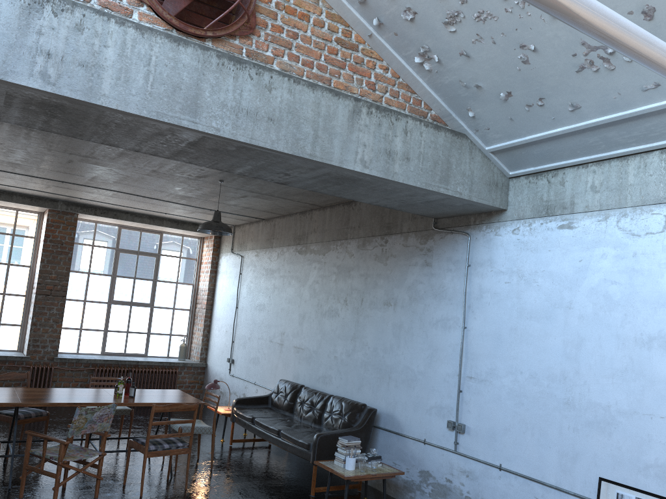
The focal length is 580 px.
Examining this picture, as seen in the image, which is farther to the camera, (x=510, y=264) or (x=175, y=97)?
(x=510, y=264)

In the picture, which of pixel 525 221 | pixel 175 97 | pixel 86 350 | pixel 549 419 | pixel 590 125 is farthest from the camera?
pixel 86 350

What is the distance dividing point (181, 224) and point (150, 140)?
813cm

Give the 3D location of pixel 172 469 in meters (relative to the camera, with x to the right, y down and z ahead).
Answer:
(-1.98, 2.70, 7.08)

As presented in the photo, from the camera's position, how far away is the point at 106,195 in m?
10.4

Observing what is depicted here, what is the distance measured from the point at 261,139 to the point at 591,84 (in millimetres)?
2679

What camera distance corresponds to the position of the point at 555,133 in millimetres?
5263

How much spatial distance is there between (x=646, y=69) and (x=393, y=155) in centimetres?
212

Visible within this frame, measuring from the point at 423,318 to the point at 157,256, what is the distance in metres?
8.04

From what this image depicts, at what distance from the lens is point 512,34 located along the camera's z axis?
4553mm

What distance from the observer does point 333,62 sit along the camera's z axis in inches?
204

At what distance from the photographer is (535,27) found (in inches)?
173

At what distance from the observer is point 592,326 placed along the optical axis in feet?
16.9

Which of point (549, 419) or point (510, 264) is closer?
point (549, 419)

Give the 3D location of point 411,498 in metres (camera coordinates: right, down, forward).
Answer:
(0.92, 2.93, 6.78)

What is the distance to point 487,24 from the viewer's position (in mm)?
4586

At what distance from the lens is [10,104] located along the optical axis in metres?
4.17

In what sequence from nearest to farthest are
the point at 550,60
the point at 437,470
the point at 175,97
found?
the point at 175,97 < the point at 550,60 < the point at 437,470

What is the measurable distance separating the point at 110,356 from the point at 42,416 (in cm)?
490

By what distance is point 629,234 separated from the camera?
16.3ft

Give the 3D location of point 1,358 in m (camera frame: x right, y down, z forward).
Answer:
(-6.16, 2.03, 10.72)

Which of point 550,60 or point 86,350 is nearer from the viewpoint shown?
point 550,60

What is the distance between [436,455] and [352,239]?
3354 mm
